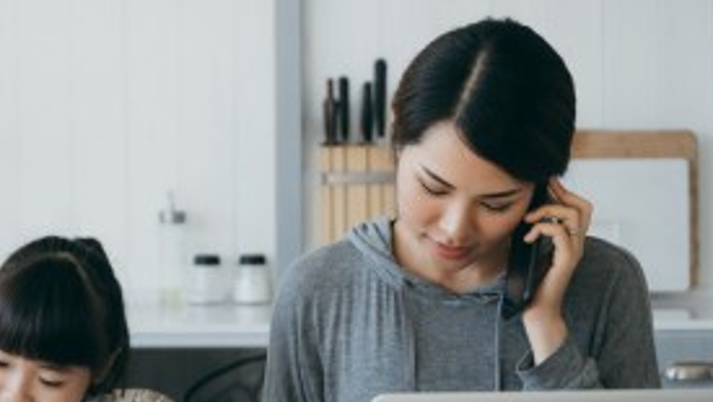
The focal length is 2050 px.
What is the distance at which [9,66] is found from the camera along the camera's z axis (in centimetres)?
423

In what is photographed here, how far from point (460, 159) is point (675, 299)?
6.54 ft

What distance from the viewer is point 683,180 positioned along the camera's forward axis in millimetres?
4201

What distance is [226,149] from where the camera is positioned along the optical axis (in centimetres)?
424

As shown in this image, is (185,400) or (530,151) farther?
(185,400)

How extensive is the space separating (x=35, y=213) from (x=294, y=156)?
2.49 feet

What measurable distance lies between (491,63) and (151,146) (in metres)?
2.01

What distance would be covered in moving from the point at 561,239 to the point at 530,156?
0.10 meters

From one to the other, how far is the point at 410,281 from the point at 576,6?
6.25 feet

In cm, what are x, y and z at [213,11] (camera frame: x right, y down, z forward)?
(-29, -39, 424)

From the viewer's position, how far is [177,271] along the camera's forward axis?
4202 millimetres

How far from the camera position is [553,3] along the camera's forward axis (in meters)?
4.25

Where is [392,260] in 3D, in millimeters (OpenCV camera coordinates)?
(43, 72, 2461)

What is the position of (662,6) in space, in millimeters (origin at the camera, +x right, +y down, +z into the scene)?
(628, -399, 4269)

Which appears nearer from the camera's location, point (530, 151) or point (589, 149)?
point (530, 151)

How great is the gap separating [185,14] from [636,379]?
2013 mm

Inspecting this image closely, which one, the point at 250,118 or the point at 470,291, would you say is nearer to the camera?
the point at 470,291

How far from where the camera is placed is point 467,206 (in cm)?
233

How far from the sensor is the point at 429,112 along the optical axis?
2.34 meters

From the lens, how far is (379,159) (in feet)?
13.3

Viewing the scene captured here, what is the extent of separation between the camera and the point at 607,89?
4.25m
